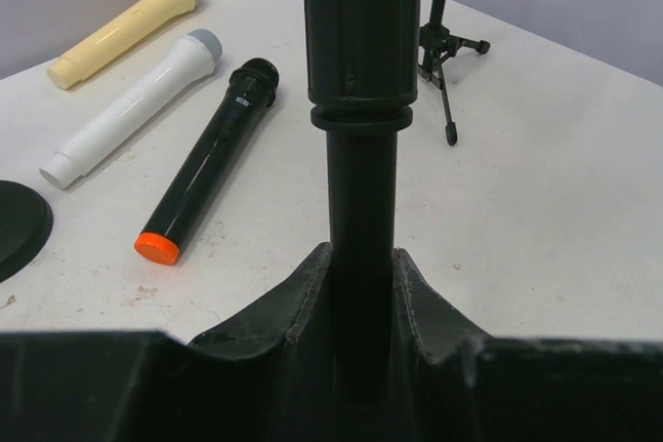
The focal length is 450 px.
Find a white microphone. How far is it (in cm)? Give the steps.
Location: (133, 107)
Edges: (45, 177), (218, 38)
Size in pixels = √((218 - 45)² + (177 - 38)²) = 222 px
Physical size ≈ 23.1 cm
Depth = focal length × physical size / size in pixels = 450 × 23.1 / 222 = 46.8 cm
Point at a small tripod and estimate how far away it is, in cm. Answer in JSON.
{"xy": [443, 45], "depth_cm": 49.1}
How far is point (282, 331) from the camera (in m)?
0.077
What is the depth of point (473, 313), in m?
0.350
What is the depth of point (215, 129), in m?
0.413
